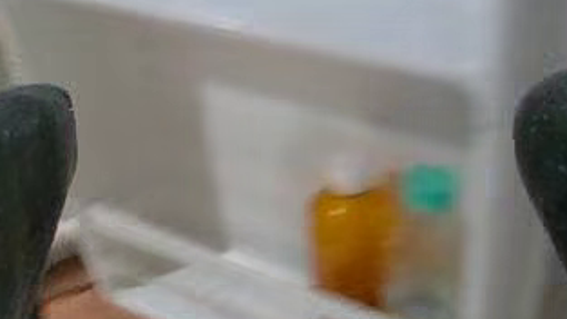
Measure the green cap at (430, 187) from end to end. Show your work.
True span ≈ 3.0 cm
Edge pixels: (430, 165), (430, 212)
Span in pixels = 212 - 165 = 47 px
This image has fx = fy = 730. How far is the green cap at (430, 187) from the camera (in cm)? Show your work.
Depth = focal length * true span / span in pixels = 730 * 3.0 / 47 = 46.6 cm
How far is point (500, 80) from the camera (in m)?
0.323
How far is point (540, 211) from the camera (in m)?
0.099
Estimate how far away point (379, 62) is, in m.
0.373
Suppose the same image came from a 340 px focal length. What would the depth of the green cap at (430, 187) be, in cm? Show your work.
Depth = focal length * true span / span in pixels = 340 * 3.0 / 47 = 21.7 cm
